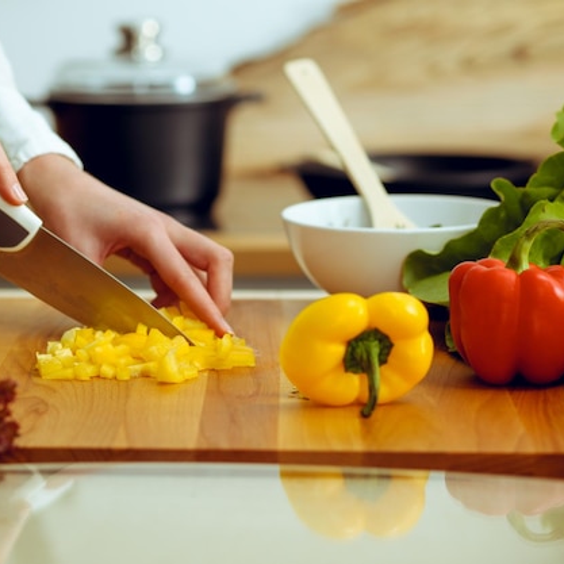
the white ceramic bowl distance to camera ... 1.77 metres
closer one (the wooden spoon, the black cooking pot) ... The wooden spoon
nearest to cam (the knife|the pot lid) ... The knife
larger camera distance pixel (99, 367) or pixel (34, 60) ... Pixel (34, 60)
larger camera distance pixel (2, 81) or pixel (111, 156) ... Pixel (111, 156)
estimated 3D distance, the knife at (43, 257) to the white ceramic bowl at (371, 248) ... 0.30 metres
